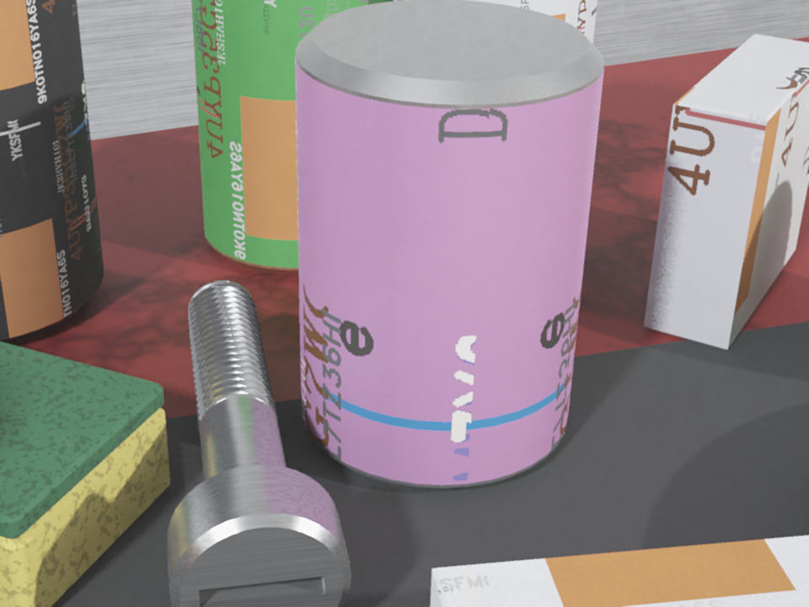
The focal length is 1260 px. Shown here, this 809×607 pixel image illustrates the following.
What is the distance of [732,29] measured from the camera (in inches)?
36.19

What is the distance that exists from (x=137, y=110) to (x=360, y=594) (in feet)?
1.66

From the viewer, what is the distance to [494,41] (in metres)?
0.30

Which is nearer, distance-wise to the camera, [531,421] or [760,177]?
[531,421]

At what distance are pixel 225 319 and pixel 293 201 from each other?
80 mm

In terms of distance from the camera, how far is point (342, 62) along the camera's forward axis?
0.28m

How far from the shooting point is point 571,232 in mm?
302

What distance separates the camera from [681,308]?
392mm

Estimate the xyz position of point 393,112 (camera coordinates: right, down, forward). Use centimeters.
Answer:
(-0.2, -4.2, 27.3)

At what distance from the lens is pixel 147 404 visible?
302 millimetres

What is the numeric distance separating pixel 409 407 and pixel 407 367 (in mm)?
11

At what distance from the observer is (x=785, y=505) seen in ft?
1.06

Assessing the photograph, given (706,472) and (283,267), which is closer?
(706,472)

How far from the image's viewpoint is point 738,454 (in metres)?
0.34

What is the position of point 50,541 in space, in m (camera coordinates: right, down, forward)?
(-0.077, 0.052, 0.275)

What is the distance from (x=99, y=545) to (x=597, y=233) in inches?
9.35

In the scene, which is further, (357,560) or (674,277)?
(674,277)

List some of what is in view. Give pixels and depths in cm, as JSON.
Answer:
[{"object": "can", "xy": [442, 235], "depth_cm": 28.5}]
